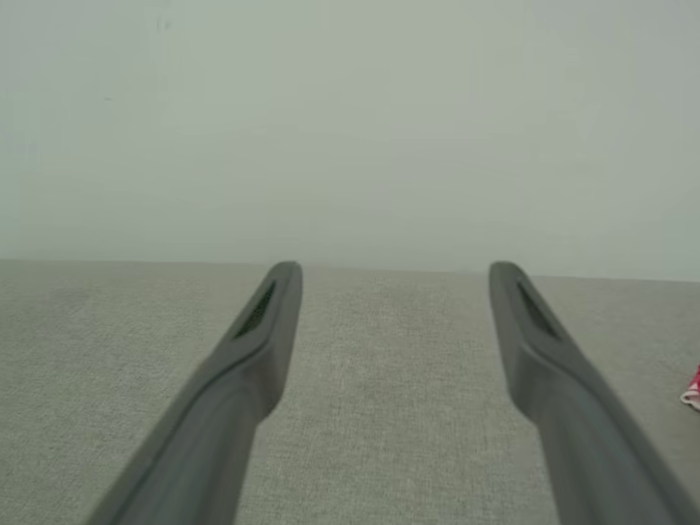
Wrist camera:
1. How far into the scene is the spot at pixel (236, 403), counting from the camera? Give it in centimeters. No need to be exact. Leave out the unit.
8
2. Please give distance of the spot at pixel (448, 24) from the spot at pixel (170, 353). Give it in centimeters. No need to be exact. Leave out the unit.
47
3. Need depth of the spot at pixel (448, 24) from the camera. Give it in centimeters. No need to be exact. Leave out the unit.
55
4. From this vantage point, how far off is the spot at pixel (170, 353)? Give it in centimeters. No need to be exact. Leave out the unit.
37
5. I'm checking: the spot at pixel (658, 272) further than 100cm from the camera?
No.
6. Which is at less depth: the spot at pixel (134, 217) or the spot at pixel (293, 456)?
spot at pixel (293, 456)
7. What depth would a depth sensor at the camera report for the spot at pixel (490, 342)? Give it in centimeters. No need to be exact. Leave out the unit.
35
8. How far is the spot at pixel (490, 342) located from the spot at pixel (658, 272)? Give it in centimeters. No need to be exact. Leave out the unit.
41
